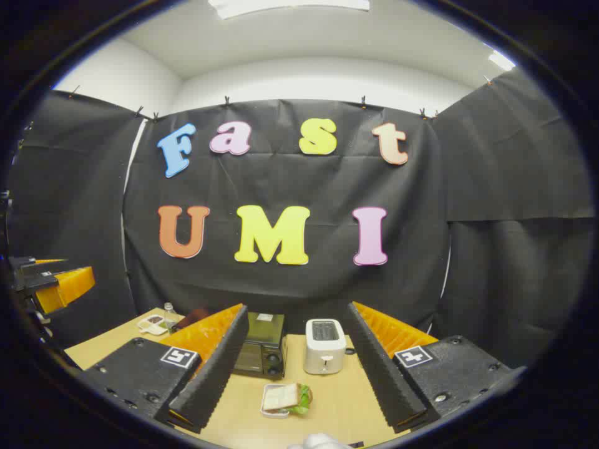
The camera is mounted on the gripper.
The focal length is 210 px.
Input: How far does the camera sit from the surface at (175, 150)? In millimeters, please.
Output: 928 mm
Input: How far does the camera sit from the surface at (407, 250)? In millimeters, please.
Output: 874 mm
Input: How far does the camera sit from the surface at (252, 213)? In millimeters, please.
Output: 937 mm
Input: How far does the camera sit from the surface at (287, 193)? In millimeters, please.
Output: 941 mm
